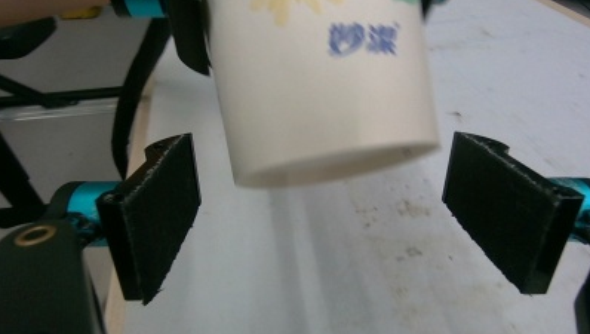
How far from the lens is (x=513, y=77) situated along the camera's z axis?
313 millimetres

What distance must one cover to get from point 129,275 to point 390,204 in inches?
6.86

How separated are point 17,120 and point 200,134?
1551mm

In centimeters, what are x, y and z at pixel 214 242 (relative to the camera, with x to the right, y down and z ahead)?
(-4.9, 4.6, 19.6)

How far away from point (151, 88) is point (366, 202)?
0.234 m

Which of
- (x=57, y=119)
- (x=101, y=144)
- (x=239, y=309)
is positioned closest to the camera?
(x=239, y=309)

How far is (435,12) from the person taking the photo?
41.9cm

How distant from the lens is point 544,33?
0.373 metres

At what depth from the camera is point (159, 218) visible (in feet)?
0.261

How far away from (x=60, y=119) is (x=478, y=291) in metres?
1.630

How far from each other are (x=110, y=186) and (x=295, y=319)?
4.74 inches

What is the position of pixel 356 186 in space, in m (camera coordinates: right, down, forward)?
(0.043, 0.013, 0.224)

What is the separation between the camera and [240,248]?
7.61 inches

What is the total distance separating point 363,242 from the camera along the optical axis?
0.194m

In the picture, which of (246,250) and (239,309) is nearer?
(239,309)

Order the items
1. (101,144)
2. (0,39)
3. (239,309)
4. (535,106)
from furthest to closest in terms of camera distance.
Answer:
(101,144), (0,39), (535,106), (239,309)

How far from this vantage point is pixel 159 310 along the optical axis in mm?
169

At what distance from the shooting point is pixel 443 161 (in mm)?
238

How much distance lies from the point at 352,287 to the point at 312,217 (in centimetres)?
5.1

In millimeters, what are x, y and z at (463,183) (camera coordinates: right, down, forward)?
(50, 5, 95)

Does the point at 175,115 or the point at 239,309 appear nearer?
the point at 239,309

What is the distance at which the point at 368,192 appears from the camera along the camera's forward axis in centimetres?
22.0
